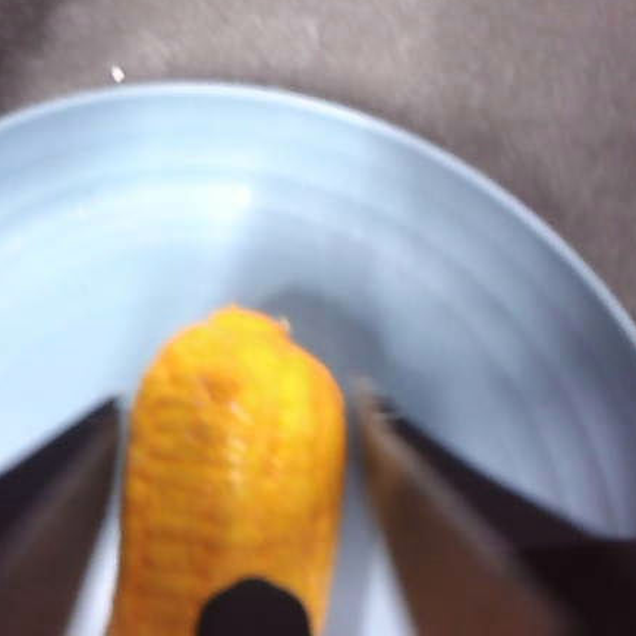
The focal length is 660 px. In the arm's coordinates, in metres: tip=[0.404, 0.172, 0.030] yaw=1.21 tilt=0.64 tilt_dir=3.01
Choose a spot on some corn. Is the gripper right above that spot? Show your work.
Corn: at (232, 477)
Where the gripper would land: (242, 409)
Error right in the image ≈ 0.003 m
Error up in the image ≈ -0.012 m
Image right, in the arm's axes = (cos(yaw), sin(yaw)) = (cos(1.21), sin(1.21)) = (0.353, 0.936)
Image up, in the arm's axes = (-sin(yaw), cos(yaw)) = (-0.936, 0.353)
Move = error right · image right + error up · image up = 0.003 · (0.353, 0.936) + (-0.012) · (-0.936, 0.353) = (0.012, -0.001) m
Goal = tip + move = (0.404, 0.172) + (0.012, -0.001) = (0.416, 0.171) m
Distance to move = √(0.012² + (-0.001)²) = 0.012 m
Lined up (within 0.02 m)? 0.012 < 0.02, so yes
